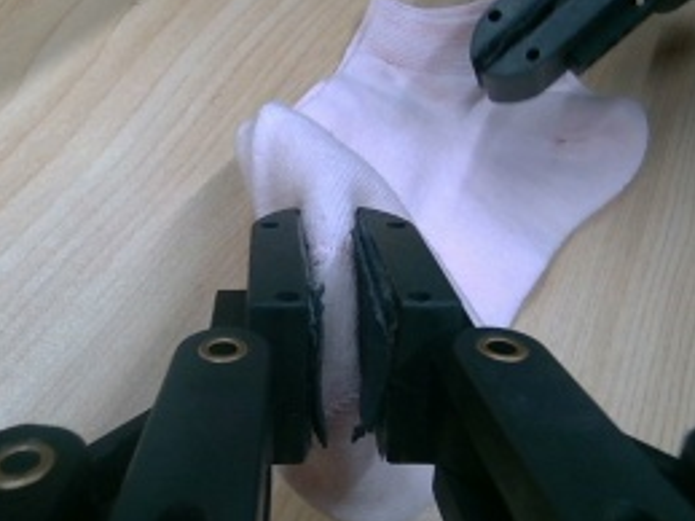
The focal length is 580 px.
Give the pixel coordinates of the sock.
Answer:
[484, 175]

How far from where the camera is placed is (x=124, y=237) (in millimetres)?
142

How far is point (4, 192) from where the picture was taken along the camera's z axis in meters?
0.139

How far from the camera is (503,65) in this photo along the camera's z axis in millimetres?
146

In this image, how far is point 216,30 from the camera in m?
0.191

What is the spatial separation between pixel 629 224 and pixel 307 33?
0.399ft

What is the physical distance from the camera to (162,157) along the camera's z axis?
0.158 m

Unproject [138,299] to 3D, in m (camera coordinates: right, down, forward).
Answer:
(-0.050, 0.009, 0.134)

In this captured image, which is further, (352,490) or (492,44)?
(492,44)

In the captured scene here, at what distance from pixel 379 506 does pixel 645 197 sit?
0.474 ft

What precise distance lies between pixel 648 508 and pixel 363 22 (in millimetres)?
188

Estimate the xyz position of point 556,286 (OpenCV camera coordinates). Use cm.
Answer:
(5.7, 0.7, 16.7)

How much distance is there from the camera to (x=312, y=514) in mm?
119

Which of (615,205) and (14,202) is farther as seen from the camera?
(615,205)

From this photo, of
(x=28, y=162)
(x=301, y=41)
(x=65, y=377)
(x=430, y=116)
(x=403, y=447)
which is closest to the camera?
(x=403, y=447)

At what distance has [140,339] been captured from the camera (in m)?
0.129

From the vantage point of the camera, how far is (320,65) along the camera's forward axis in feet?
0.636
